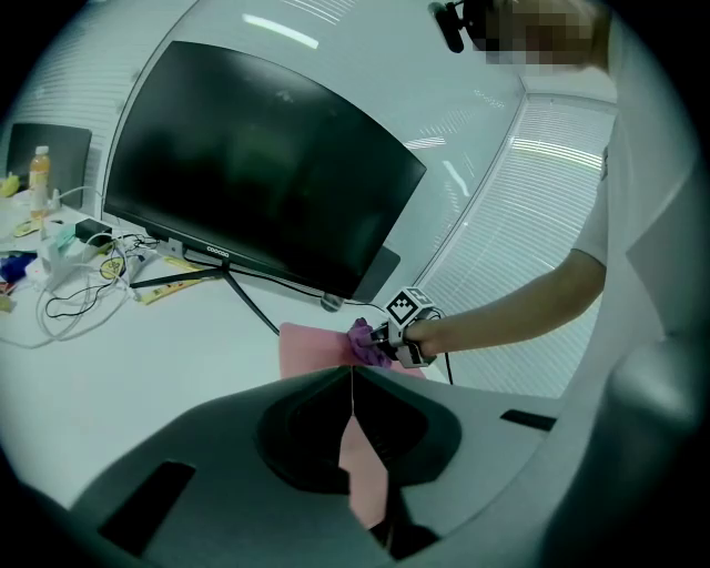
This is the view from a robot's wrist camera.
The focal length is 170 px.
Operator: Which one's further back, the spot at column 263, row 318 or the spot at column 439, row 333?
Robot: The spot at column 263, row 318
Operator: Which one's further back, the spot at column 263, row 158 or the spot at column 475, row 214?
Robot: The spot at column 475, row 214
Operator: So how far away from us is the spot at column 375, row 186 in this picture? Measure in centimetres.
Robot: About 30.7 centimeters
Operator: How far away does the spot at column 288, row 270 sit from the point where this was shot? Measure in centimetres.
Robot: About 33.7 centimeters
Operator: Judging from the image, how far is the spot at column 375, row 186 from the spot at column 439, row 333? Measure in centimetres.
Robot: About 31.0 centimeters
Operator: How far away from the viewer does the spot at column 378, row 198 sit? Measure in centimetres.
Robot: About 32.1 centimeters
